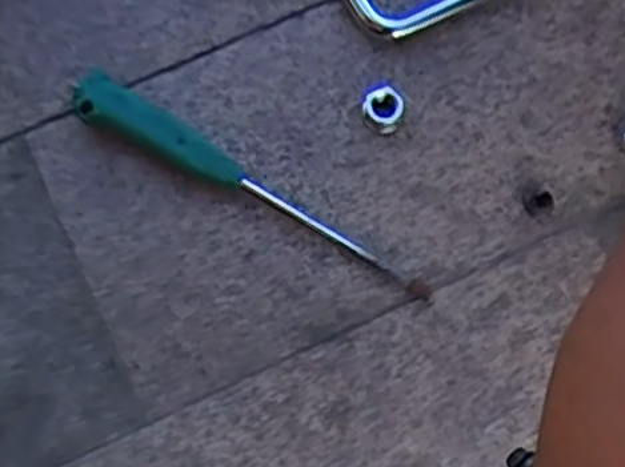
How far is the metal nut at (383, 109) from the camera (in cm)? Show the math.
Opposite edges: (365, 93), (398, 126)
Actual size across the view ≈ 3.0 cm
Size in the image = √((398 - 365)² + (126 - 93)²) = 47 px
Focal length ≈ 830 px
Depth = focal length · actual size / size in the image = 830 · 3.0 / 47 = 53.0 cm
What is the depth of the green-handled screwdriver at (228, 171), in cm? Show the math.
Opposite edges: (74, 86), (426, 299)
Actual size across the view ≈ 25.9 cm
Size in the image = √((426 - 74)² + (299 - 86)²) = 411 px
Depth = focal length · actual size / size in the image = 830 · 25.9 / 411 = 52.3 cm
